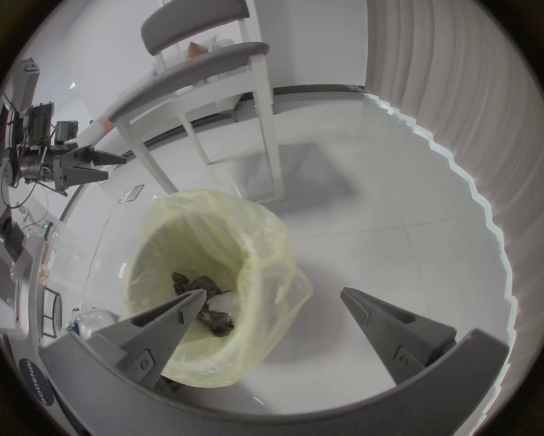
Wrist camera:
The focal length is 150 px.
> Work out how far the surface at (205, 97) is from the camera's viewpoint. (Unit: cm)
22.8
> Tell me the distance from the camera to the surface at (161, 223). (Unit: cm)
21.8
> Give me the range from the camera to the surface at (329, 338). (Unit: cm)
27.2
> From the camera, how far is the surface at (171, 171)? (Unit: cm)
80.7
